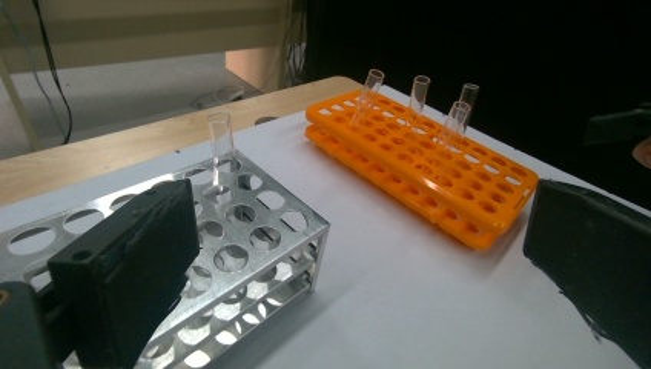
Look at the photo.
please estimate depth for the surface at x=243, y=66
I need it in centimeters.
Around 207.0 cm.
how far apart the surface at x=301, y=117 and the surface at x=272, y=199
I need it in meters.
Roughly 0.260 m.
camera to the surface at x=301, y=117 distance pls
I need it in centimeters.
46.7 cm, roughly.
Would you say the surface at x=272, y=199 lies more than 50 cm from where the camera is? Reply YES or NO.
NO.
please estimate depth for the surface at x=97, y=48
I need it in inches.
Depth: 49.2 in.
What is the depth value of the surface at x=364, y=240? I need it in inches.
About 12.1 in.
